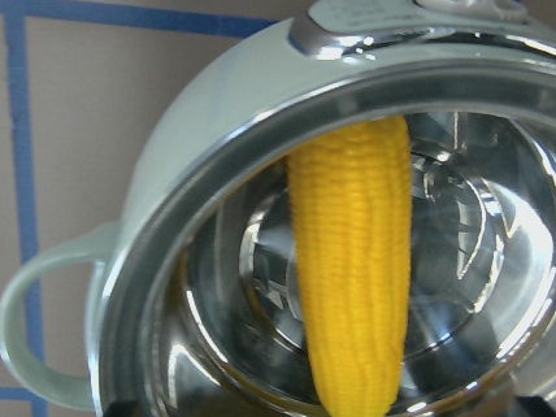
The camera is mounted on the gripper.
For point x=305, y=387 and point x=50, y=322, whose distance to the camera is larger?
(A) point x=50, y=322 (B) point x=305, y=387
(A)
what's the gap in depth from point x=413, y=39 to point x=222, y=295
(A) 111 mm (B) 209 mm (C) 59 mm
(A)
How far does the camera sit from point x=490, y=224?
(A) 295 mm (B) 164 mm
(A)
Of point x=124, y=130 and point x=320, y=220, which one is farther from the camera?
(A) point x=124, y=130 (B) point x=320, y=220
(A)
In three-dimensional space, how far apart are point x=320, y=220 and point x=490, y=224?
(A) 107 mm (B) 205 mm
(A)
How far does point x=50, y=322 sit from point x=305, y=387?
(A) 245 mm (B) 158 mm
(B)
